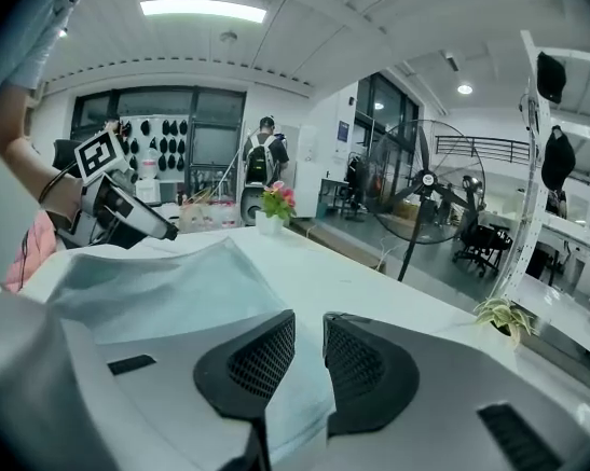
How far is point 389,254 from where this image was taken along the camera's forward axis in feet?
5.421

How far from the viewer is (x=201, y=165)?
2.677 meters

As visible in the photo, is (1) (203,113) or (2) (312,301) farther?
(1) (203,113)

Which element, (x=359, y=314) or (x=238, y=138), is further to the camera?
(x=238, y=138)

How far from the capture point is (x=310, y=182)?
2849 millimetres

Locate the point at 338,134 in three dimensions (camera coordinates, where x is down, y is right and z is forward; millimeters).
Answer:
(-2258, 925, 3180)

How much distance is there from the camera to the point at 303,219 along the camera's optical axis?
10.268 feet

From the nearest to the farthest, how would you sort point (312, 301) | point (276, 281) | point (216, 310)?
point (216, 310)
point (312, 301)
point (276, 281)

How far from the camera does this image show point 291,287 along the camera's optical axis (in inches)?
10.40

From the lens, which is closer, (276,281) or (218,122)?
(276,281)

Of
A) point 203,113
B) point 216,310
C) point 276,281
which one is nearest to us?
point 216,310

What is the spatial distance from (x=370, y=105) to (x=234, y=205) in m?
4.530

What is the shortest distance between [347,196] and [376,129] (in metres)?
2.409

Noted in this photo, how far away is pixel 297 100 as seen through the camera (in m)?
2.630

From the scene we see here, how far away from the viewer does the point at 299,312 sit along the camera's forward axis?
0.213m

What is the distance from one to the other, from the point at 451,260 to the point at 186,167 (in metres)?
4.404

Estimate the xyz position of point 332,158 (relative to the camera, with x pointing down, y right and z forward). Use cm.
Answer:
(-169.2, 81.2, 331.9)

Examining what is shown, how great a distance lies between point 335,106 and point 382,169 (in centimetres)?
313.5

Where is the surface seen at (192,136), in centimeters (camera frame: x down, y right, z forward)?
(-177.8, -189.1, 245.8)

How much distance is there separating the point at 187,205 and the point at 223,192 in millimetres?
751

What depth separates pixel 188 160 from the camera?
8.387 feet

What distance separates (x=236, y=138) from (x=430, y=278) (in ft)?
11.937

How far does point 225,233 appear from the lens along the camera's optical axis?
0.465 metres
